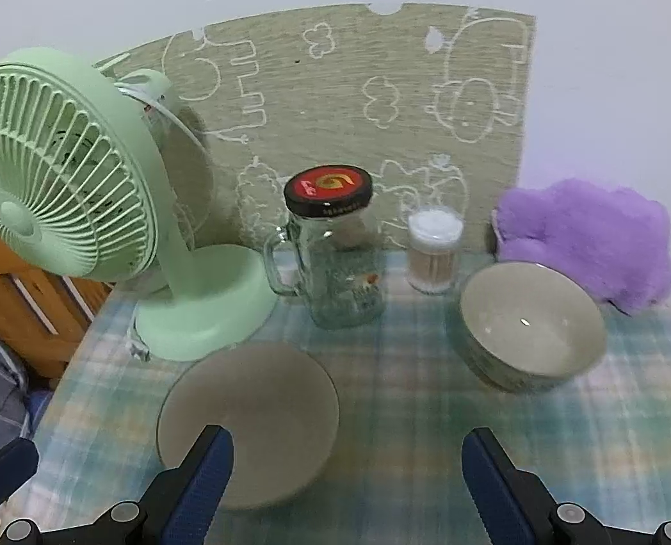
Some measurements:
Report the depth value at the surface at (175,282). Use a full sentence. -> The depth of the surface at (175,282) is 39.3 centimeters.
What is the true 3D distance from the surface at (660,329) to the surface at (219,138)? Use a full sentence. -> In the real scene, the surface at (660,329) and the surface at (219,138) are separated by 53.6 centimeters, point to point.
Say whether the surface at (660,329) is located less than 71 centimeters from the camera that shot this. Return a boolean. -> true
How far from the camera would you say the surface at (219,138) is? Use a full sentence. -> The surface at (219,138) lies at roughly 40.9 centimeters from the camera.
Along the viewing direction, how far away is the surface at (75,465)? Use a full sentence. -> In this image, the depth of the surface at (75,465) is roughly 27.9 centimeters.
